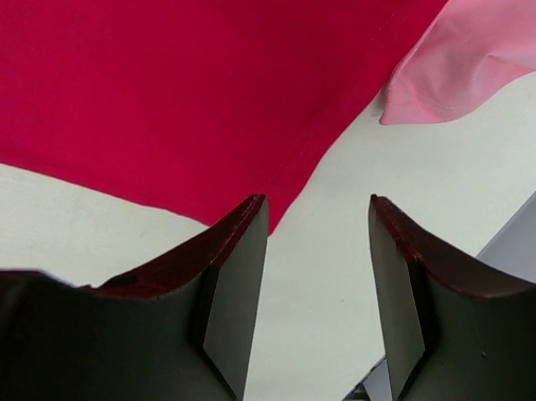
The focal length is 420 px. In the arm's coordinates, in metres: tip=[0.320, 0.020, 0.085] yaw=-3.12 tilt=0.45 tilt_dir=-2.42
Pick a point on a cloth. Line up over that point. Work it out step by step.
Cloth: at (184, 44)
Where the gripper would land: (261, 104)
Gap right in the picture ≈ -0.032 m
Gap up in the picture ≈ 0.036 m
Picture right, in the arm's axes = (cos(yaw), sin(yaw)) = (cos(-3.12), sin(-3.12)) = (-1.000, -0.022)
Picture up, in the arm's axes = (-sin(yaw), cos(yaw)) = (0.022, -1.000)
Move = gap right * picture right + gap up * picture up = -0.032 * (-1.000, -0.022) + 0.036 * (0.022, -1.000) = (0.033, -0.035) m
Goal = tip + move = (0.320, 0.020) + (0.033, -0.035) = (0.353, -0.015) m
Distance to move = sqrt(0.033^2 + (-0.035)^2) = 0.048 m
Lined up before moving (within 0.02 m)? 0.048 >= 0.02, so no
